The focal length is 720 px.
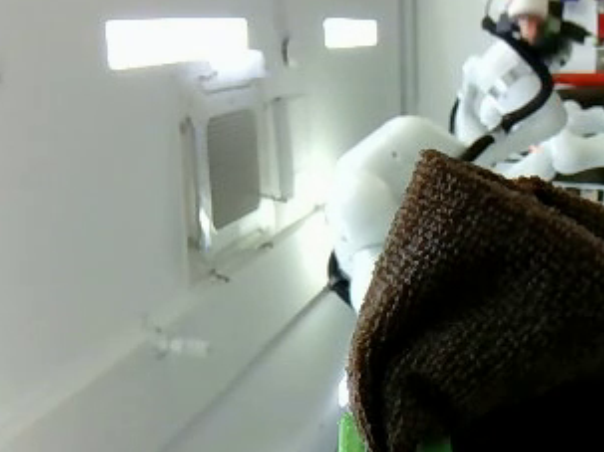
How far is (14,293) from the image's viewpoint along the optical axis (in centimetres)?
222.3

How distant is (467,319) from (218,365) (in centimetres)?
323.8

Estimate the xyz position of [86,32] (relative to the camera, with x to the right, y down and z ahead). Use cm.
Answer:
(-78.1, -69.1, 248.3)

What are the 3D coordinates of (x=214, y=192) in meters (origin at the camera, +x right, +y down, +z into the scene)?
(-0.400, -0.153, 3.288)

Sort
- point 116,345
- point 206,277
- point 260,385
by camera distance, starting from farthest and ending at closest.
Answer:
point 260,385 > point 206,277 > point 116,345

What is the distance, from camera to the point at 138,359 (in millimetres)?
2756

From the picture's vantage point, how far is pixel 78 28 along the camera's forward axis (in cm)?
244.7

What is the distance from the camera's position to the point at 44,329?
2.334m

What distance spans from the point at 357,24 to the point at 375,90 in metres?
0.529

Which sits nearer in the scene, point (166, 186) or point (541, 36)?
point (541, 36)

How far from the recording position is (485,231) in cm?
11.8

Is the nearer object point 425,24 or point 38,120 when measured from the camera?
point 38,120

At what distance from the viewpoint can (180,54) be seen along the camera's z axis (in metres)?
3.002

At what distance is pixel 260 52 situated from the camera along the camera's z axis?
3.596m

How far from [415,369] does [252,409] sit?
354.4 cm

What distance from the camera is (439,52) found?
551.1cm

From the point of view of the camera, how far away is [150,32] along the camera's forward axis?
2.813 m

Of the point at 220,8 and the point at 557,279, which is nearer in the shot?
the point at 557,279

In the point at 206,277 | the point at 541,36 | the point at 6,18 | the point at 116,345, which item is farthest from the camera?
the point at 206,277

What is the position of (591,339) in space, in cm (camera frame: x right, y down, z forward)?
(4.8, 1.9, 11.4)

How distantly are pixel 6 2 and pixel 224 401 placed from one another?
2.023m

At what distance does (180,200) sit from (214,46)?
73.3cm

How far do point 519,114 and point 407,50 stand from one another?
15.170 ft
